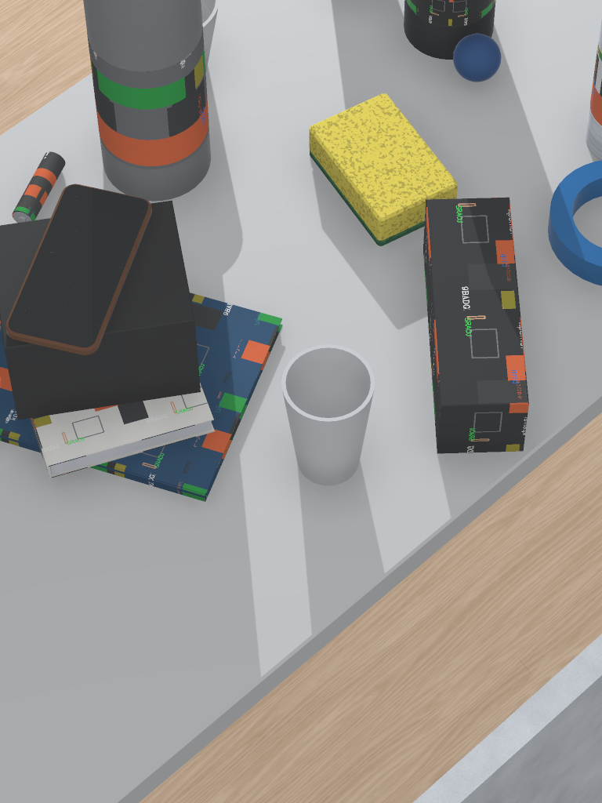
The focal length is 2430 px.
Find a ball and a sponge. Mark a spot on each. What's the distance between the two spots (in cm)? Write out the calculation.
Ball: at (476, 57), depth ~ 198.9 cm
Sponge: at (380, 167), depth ~ 192.5 cm
Difference in the image plane ~ 12.6 cm
Depth difference = 198.9 - 192.5 = 6.4 cm
Total distance = sqrt(difference in the image plane**2 + depth difference**2) = sqrt(12.6**2 + 6.4**2) = 14.1 cm
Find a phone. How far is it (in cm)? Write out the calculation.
Position in the image: (79, 270)
Edges: (36, 251), (122, 286)
Apparent size = sqrt((122 - 36)**2 + (286 - 251)**2) = 93 px
Actual size ~ 7.1 cm
Distance from the camera = focal length * actual size / apparent size = 2430 * 7.1 / 93 = 185.5 cm
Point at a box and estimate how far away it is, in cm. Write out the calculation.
Position in the image: (474, 326)
Edges: (467, 199), (484, 451)
Apparent size = sqrt((484 - 467)**2 + (451 - 199)**2) = 253 px
Actual size ~ 20.1 cm
Distance from the camera = focal length * actual size / apparent size = 2430 * 20.1 / 253 = 193.1 cm
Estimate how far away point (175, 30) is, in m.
1.799
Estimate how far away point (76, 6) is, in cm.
296.9
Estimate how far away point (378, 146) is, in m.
1.937
